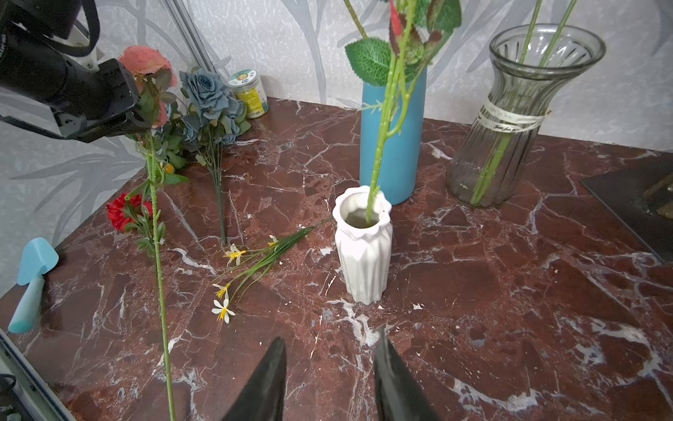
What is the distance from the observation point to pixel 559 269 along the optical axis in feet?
1.078

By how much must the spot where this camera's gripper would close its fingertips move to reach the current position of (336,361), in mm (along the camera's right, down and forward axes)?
(9, 131, 213)

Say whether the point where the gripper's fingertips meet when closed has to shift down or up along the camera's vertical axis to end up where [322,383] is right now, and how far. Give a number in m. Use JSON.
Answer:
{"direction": "down", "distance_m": 0.150}

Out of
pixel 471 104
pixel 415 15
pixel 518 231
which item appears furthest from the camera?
pixel 471 104

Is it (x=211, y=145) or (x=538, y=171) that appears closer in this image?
(x=538, y=171)

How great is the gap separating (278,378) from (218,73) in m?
0.892

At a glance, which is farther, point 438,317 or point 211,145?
point 211,145

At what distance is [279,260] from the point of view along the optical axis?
15.85 inches

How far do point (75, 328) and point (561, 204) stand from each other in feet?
2.682

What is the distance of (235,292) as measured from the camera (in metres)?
0.378

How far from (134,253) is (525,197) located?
0.718 meters

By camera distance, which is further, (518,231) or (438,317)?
(518,231)

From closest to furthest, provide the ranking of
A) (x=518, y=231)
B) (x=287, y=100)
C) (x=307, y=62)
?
(x=518, y=231) < (x=307, y=62) < (x=287, y=100)

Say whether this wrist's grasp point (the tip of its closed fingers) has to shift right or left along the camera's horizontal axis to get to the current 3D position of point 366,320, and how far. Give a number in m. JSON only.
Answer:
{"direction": "right", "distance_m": 0.052}

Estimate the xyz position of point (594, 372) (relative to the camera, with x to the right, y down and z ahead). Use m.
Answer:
(0.300, 0.168, 0.266)

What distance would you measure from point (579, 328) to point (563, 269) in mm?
72

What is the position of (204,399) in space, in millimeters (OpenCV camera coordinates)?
(-162, 227, 308)

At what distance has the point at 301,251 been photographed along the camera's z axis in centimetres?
40.6

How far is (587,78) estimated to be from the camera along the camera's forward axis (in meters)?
0.401

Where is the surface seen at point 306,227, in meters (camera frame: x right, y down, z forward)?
(-0.041, 0.025, 0.432)

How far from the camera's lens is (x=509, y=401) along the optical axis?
0.263 metres

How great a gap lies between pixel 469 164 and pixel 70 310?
0.703m

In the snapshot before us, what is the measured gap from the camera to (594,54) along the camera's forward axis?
23.5 cm

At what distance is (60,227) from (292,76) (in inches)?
25.88

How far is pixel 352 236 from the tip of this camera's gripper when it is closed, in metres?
0.119

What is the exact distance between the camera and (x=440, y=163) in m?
0.466

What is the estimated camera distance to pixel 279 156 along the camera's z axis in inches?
21.68
